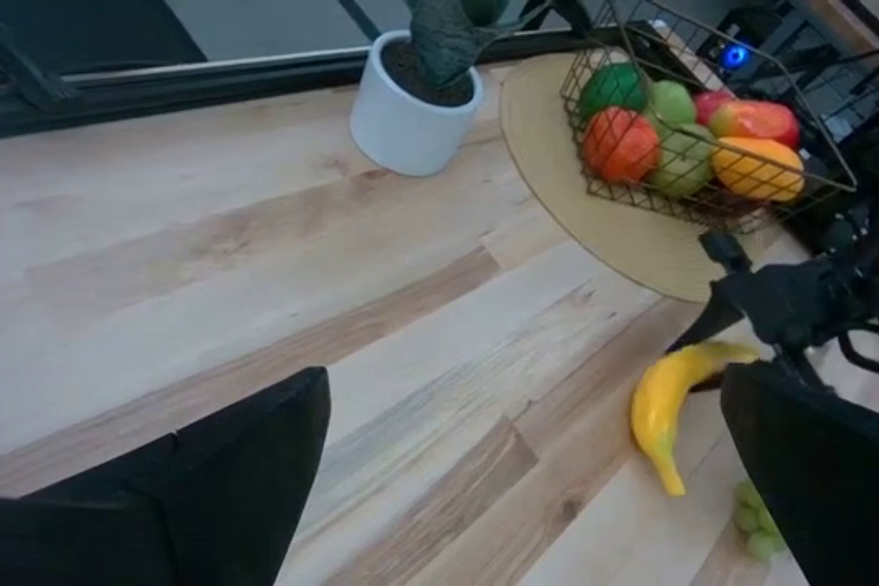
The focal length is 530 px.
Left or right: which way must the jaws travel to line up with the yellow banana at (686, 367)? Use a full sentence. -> Relative to the end effector, the yellow banana at (686, 367) falls on the right.
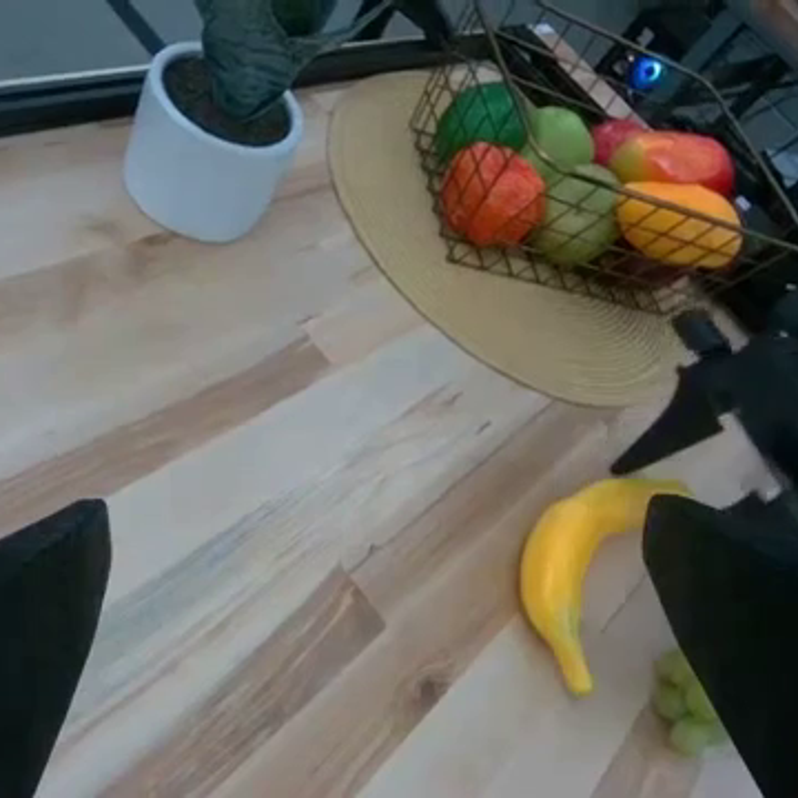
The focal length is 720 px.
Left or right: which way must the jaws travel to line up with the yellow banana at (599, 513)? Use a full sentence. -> Relative to the end effector, the yellow banana at (599, 513) falls on the right.
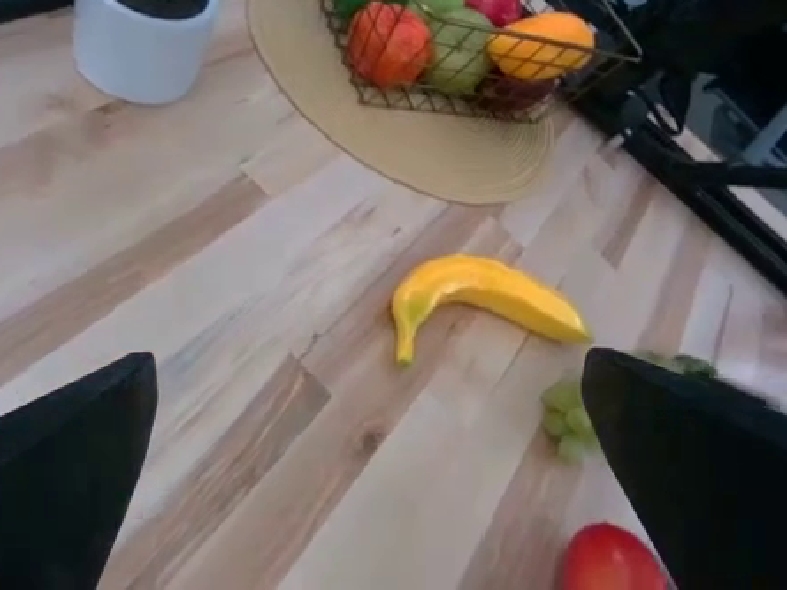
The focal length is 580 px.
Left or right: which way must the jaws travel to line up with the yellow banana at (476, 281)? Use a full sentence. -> Relative to the end effector, the yellow banana at (476, 281) falls on the right.
